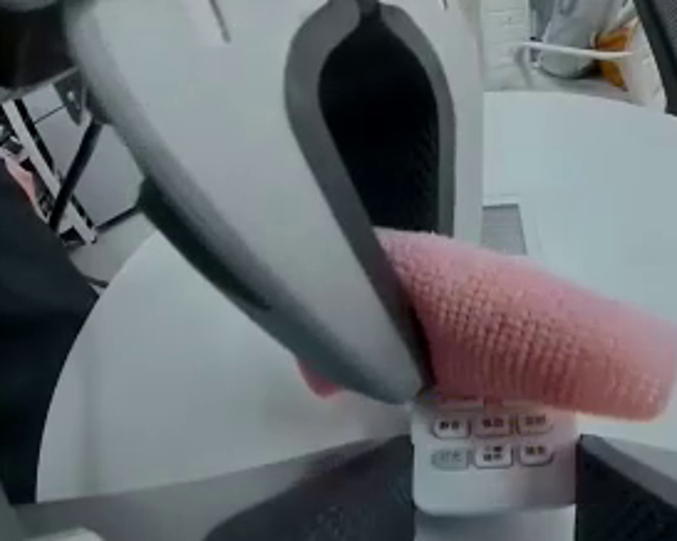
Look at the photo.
Prompt: Depth estimate for the cloth seen at (529, 328), please.
Response: approximately 0.081 meters

Prompt: How far is the surface at (169, 450) from where the picture was taken?
Response: approximately 0.168 meters

